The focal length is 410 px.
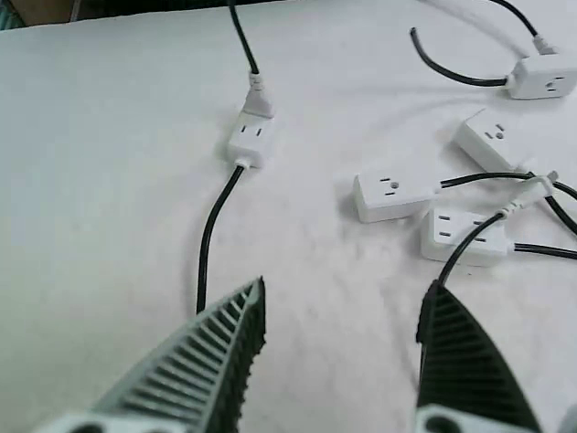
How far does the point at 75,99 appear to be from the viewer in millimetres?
355

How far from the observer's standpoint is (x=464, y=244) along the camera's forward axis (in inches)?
9.77

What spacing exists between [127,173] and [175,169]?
0.117ft

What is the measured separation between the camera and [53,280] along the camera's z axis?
0.891 ft

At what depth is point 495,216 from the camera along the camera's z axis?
26.1 cm

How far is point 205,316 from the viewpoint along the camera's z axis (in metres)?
0.104

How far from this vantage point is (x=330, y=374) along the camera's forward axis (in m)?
0.238

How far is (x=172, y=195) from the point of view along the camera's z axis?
0.993ft

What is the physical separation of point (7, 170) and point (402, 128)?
0.309 metres

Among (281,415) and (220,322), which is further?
(281,415)

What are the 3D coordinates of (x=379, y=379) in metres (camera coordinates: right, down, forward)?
(0.052, 0.093, 0.236)

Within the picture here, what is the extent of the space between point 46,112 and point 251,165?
18.5cm

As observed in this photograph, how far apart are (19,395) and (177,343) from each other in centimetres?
20.6

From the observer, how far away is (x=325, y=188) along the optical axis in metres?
0.303

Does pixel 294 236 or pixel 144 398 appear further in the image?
pixel 294 236

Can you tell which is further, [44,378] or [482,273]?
[482,273]

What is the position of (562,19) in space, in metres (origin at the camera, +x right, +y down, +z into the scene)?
(0.262, -0.188, 0.391)

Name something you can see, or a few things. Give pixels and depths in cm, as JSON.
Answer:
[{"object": "joined plug", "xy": [259, 100], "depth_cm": 30.1}]
